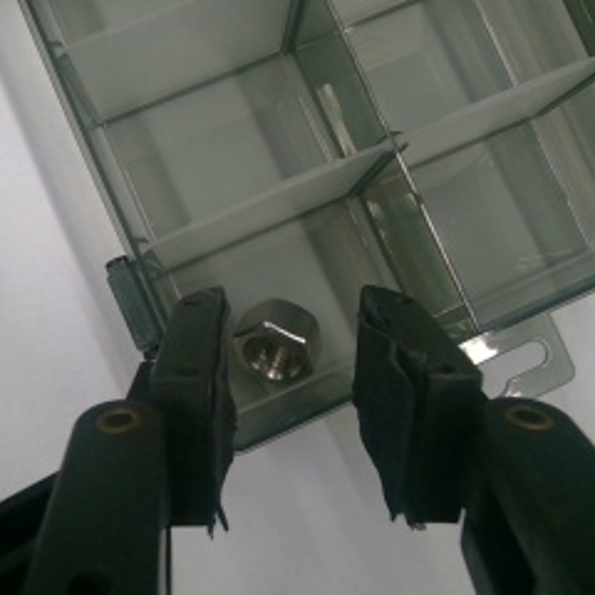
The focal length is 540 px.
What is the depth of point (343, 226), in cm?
16.2
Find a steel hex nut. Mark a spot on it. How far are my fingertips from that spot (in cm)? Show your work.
Where the fingertips would meet: pixel (289, 328), depth ≈ 11.2 cm
Steel hex nut: pixel (278, 330), depth ≈ 14.8 cm
Forward = object depth − fingertip depth = 14.8 − 11.2 = 3.6 cm
Right of the fingertips ≈ 0.0 cm
Down from the fingertips ≈ 0.3 cm
Distance = √(forward² + right² + down²) = √(3.6² + 0.0² + 0.3²) = 3.6 cm
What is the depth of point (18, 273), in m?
0.156
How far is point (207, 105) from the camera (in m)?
0.162
